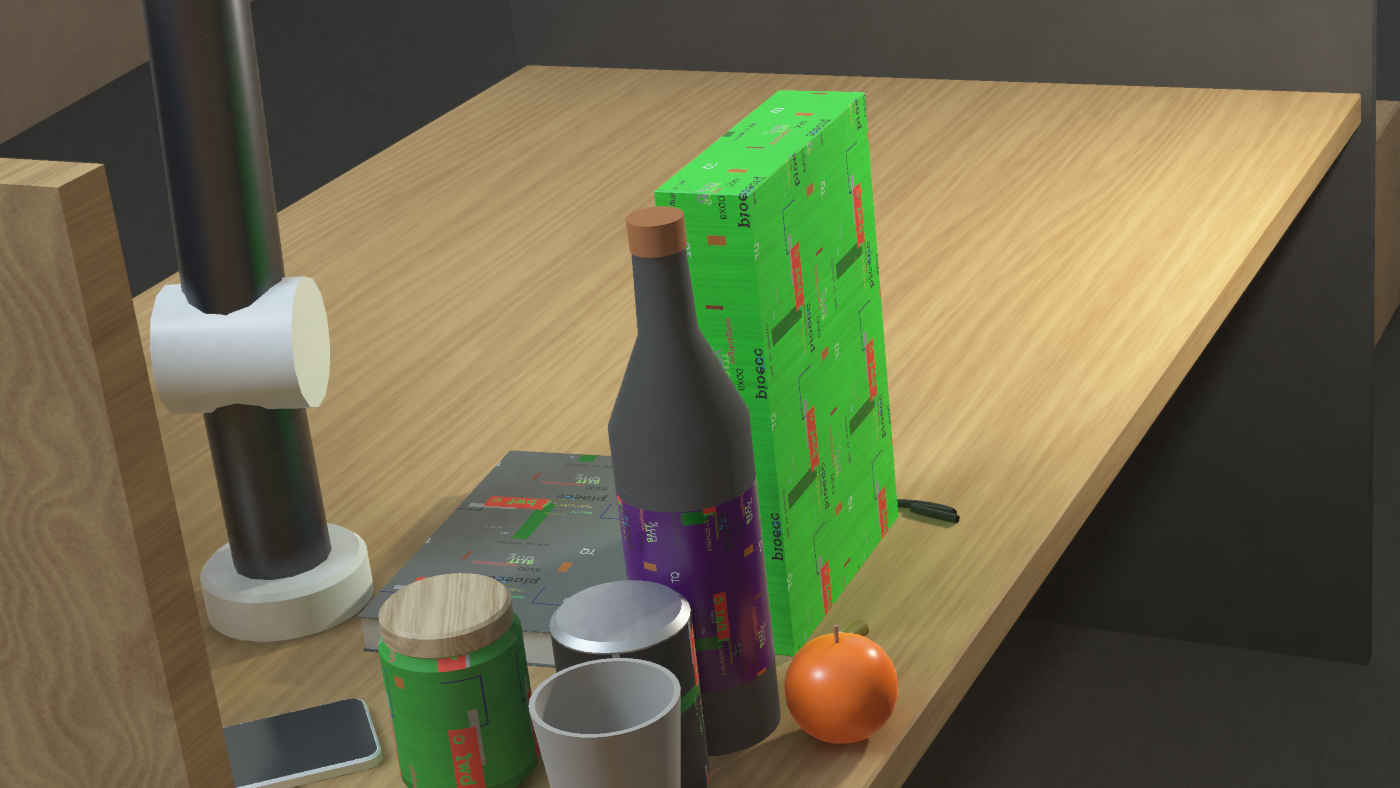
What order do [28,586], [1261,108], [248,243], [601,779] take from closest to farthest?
[28,586], [601,779], [248,243], [1261,108]

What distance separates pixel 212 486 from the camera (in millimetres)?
1727

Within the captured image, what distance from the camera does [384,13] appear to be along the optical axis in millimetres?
5535

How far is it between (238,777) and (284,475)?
0.698 ft

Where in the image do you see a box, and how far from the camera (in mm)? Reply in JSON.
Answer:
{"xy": [798, 335], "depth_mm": 1387}

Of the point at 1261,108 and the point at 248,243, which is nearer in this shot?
the point at 248,243

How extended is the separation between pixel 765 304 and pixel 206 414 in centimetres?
36.7

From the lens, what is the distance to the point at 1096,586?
2.62 meters

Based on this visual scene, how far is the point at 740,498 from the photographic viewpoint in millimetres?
1282

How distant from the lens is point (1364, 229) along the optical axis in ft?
7.64

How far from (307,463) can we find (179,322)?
121 mm

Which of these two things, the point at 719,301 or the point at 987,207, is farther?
the point at 987,207

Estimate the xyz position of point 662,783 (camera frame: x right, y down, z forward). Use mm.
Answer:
(-18, 190, 1182)

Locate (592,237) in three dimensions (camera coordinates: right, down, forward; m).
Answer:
(-0.094, -0.137, 2.130)

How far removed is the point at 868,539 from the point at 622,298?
1.715 feet

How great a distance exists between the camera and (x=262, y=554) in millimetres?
1497

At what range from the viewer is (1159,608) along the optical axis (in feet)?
8.53

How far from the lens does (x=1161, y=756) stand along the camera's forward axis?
2401 mm
